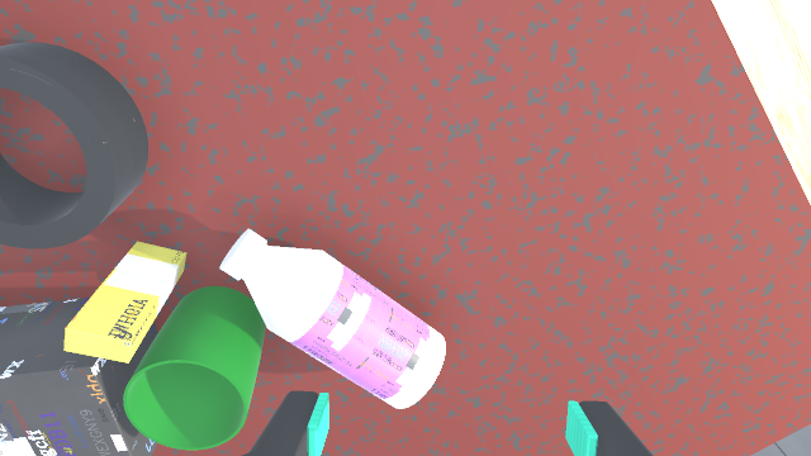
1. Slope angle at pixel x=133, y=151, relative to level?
90°
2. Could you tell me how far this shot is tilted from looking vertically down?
26°
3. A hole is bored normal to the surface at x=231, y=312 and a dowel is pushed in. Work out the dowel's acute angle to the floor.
3°
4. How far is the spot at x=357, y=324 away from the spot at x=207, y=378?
13.3 cm
